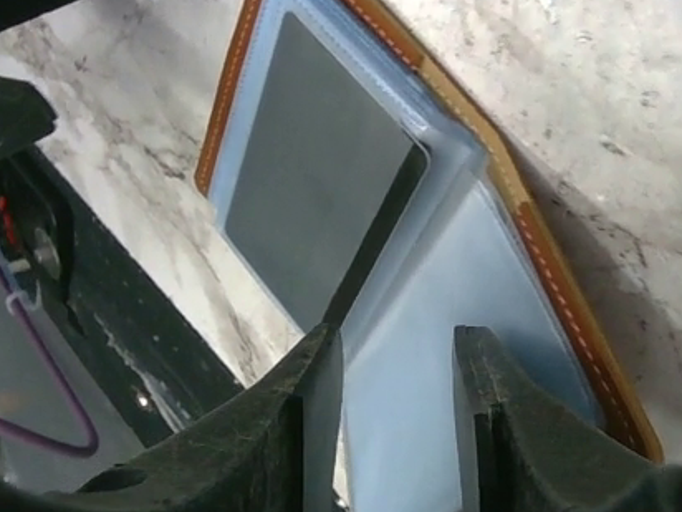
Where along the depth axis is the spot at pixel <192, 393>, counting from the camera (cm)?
The range from the camera to the spot at pixel <192, 393> is 34.5 cm.
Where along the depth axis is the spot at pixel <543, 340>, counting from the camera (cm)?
The range from the camera to the spot at pixel <543, 340> is 14.2 cm.
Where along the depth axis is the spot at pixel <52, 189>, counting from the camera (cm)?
The range from the camera to the spot at pixel <52, 189> is 39.9 cm.
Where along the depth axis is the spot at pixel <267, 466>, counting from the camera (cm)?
The range from the camera to the spot at pixel <267, 466> is 8.2 cm.
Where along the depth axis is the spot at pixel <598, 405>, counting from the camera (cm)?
The range from the camera to the spot at pixel <598, 405> is 13.6 cm.
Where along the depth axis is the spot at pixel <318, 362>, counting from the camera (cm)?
The range from the camera to the spot at pixel <318, 362> is 11.9 cm.
